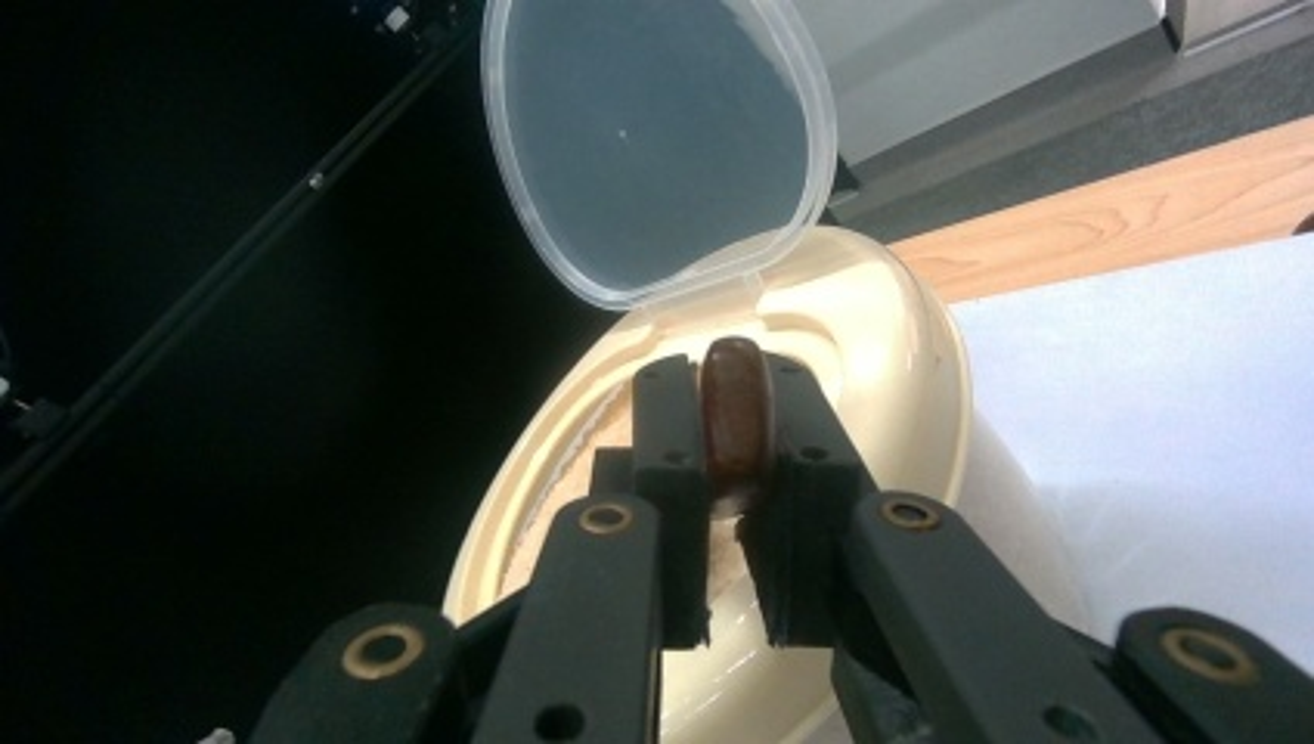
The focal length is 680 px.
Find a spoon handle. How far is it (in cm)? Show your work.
Position in the image: (736, 420)
Edge pixels: (737, 339), (737, 513)
Apparent span = 513 − 339 = 174 px
Actual span ≈ 2.4 cm
Depth = focal length × actual span ÷ apparent span = 680 × 2.4 ÷ 174 = 9.4 cm
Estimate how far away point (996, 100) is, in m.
1.824
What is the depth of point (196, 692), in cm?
100.1
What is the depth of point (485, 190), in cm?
134.4
